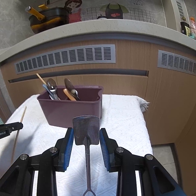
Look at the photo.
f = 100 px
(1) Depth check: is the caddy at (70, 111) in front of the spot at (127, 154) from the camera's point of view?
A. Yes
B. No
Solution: B
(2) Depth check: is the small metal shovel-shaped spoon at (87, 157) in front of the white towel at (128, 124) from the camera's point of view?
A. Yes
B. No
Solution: A
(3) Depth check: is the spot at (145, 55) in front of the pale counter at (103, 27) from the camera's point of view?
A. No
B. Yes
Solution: A
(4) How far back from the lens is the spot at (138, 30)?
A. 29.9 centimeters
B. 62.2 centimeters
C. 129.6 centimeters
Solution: A
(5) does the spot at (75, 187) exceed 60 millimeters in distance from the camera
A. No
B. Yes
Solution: B
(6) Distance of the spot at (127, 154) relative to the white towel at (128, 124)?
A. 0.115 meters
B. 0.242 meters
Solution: B
